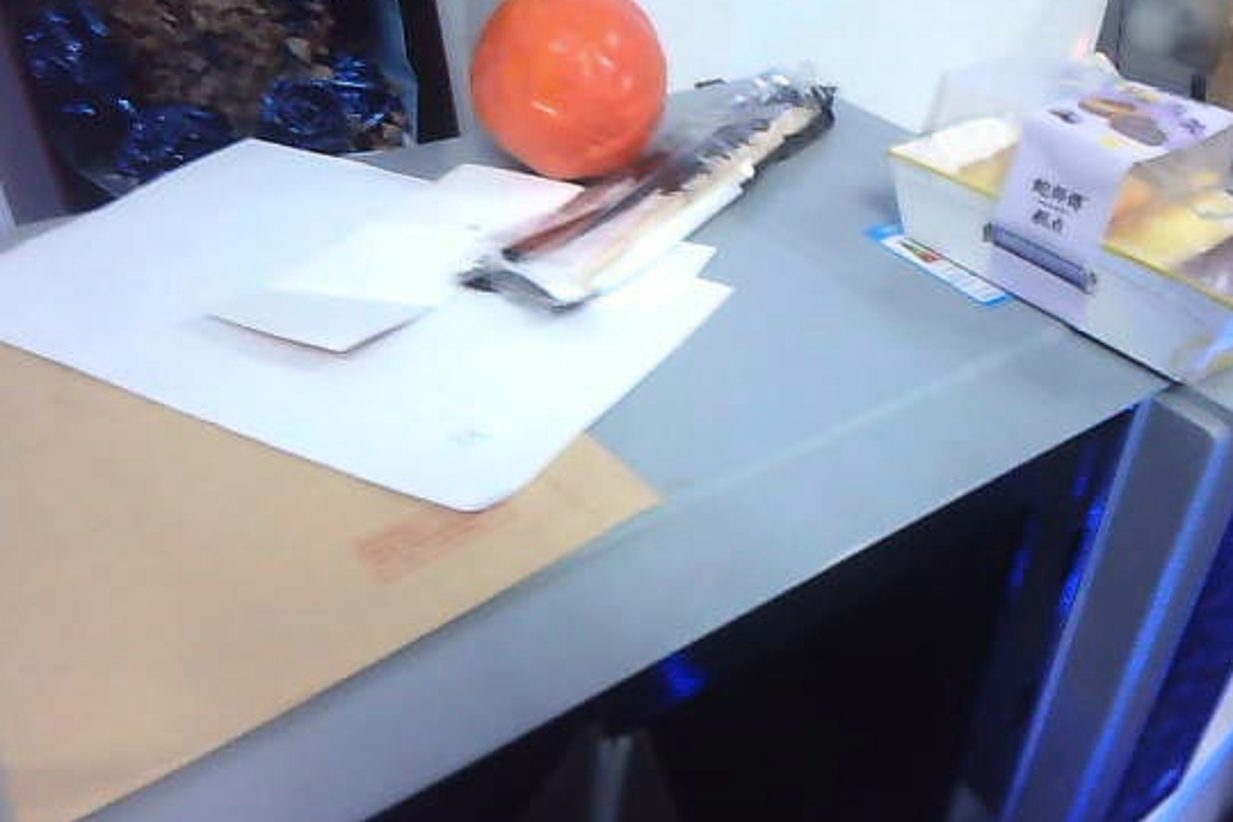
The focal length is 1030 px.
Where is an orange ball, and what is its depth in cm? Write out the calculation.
Position in the image: (569, 78)
Edges: (471, 76), (665, 76)
Span in the image = 665 - 471 = 194 px
Physical span ~ 7.2 cm
Distance from the camera = focal length * physical span / span in the image = 1030 * 7.2 / 194 = 38.2 cm
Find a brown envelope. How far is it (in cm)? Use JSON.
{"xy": [179, 581], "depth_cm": 23.0}
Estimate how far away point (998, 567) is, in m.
0.32
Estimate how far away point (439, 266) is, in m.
0.35
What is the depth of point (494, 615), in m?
0.23
